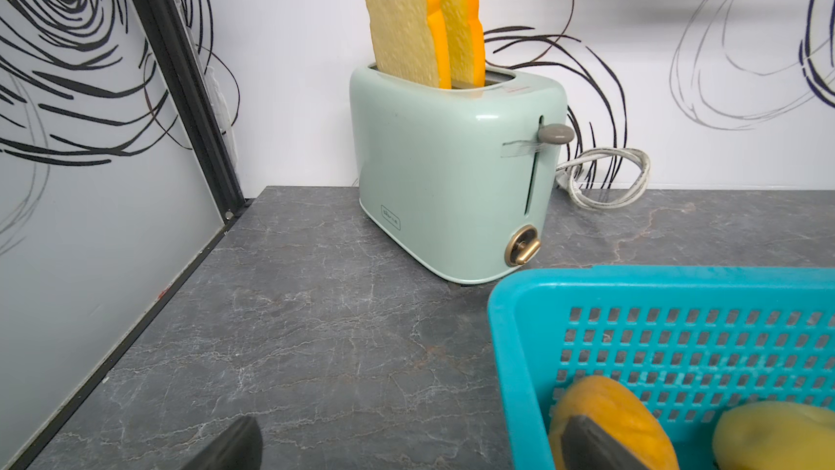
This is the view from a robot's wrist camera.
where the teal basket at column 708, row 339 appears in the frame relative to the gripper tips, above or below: above
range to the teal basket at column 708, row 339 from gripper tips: 19 cm
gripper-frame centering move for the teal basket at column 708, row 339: 17 cm right / 4 cm down
